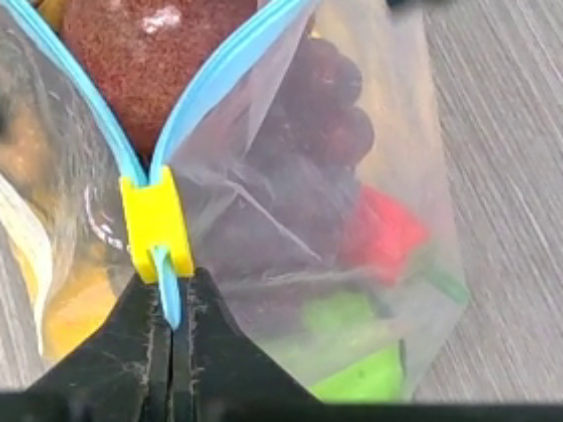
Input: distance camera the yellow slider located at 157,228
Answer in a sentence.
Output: That's 11.7 cm.
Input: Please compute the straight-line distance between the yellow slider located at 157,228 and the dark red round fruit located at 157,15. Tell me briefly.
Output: Just about 8.9 cm.
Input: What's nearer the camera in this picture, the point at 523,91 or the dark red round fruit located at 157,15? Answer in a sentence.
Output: The dark red round fruit located at 157,15 is nearer.
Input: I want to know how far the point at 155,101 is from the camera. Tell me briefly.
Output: Looks like 18.8 cm.
